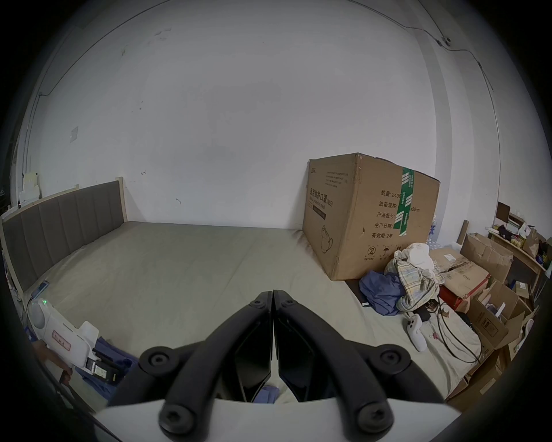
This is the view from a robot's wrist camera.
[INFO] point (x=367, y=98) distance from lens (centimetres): 90
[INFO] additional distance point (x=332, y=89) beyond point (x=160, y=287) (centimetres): 42
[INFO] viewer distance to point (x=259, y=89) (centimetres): 87
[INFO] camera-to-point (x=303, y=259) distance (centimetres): 77
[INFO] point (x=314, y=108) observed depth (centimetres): 94
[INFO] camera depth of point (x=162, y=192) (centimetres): 103
